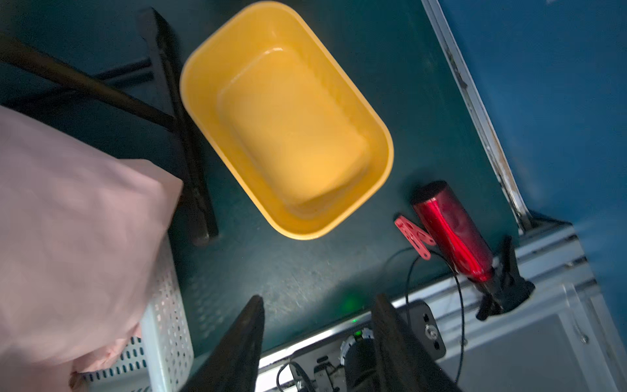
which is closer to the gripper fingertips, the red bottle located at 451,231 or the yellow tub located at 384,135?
yellow tub
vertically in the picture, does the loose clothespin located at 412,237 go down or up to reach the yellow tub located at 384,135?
up
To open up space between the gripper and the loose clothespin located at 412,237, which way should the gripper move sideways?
left
